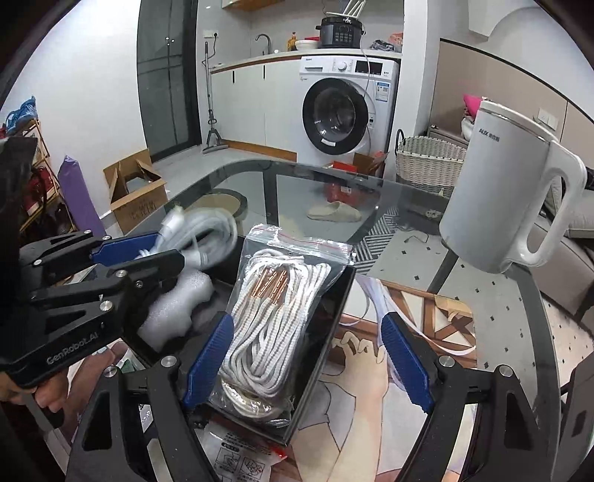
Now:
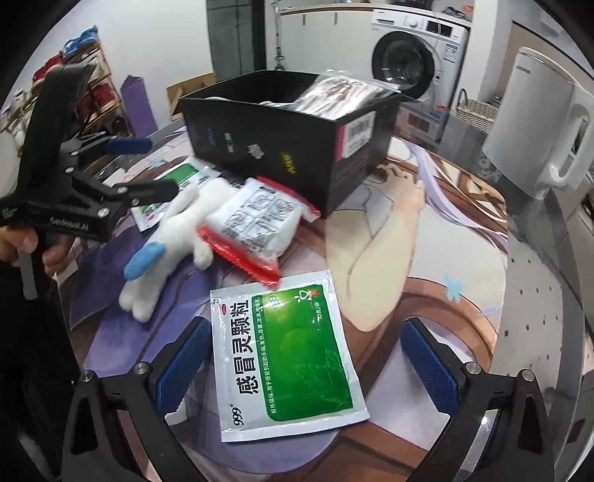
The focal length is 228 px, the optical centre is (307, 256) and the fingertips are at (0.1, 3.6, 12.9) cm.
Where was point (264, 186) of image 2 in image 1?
[225, 440]
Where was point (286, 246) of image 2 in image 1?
out of view
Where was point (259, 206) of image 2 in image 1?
[230, 467]
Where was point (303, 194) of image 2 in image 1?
[263, 429]
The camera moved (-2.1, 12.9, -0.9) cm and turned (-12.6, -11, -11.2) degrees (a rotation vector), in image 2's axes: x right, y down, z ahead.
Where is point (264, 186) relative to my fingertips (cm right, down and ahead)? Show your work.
In image 1: (225, 440)
Lens distortion: too large to triangulate
Estimated depth ≈ 14.3 cm
Right of the camera ≈ -2.9 cm
Down from the camera ≈ -4.6 cm
Offset = (right, down, depth) − fingertips = (-2.9, -4.6, 14.3) − (0.1, 3.6, 12.9) = (-3.0, -8.2, 1.4) cm
Is that point where the fingertips would close? no
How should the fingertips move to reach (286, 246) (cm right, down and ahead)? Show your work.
In image 1: out of view, so can't triangulate
Estimated depth ≈ 13.2 cm
Right of the camera = (x − centre x) × depth ÷ focal length = (286 − 307) × 13.2 ÷ 228 = -1.2 cm
Down from the camera = (y − centre y) × depth ÷ focal length = (246 − 256) × 13.2 ÷ 228 = -0.6 cm
Offset = (right, down, depth) − fingertips = (-1.2, -0.6, 13.2) − (0.1, 3.6, 12.9) = (-1.3, -4.2, 0.3) cm
Is that point where the fingertips would close? no
